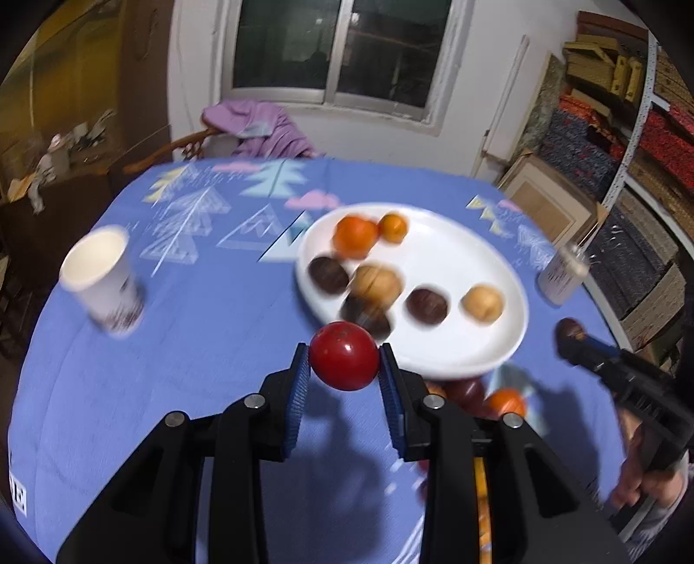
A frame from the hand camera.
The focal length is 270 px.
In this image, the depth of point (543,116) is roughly 0.989 meters.
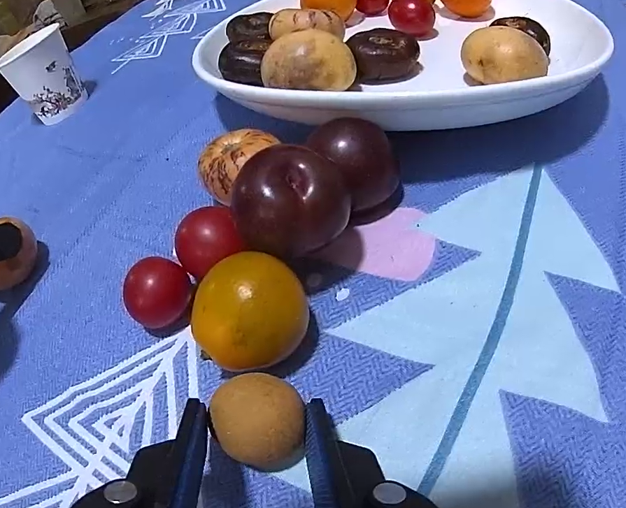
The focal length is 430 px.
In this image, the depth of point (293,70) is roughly 0.187 meters.
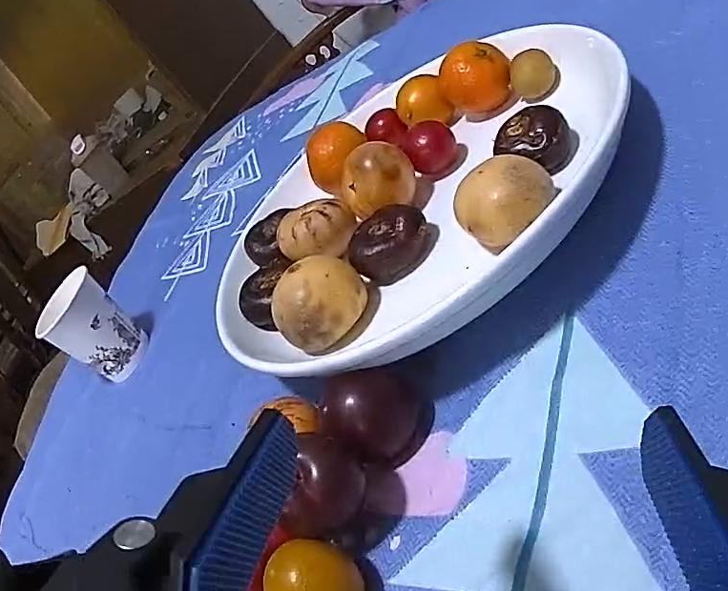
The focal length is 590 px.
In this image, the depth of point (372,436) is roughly 0.221 meters.
